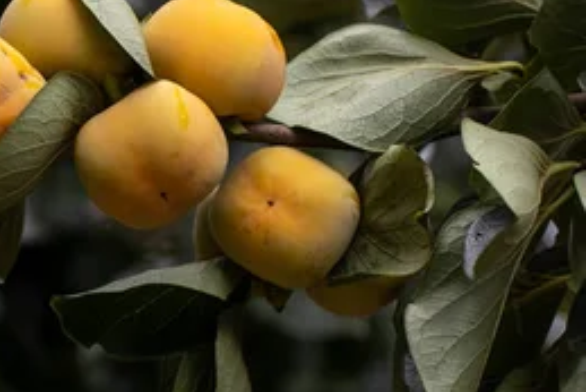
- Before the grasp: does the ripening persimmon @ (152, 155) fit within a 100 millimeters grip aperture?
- Yes.
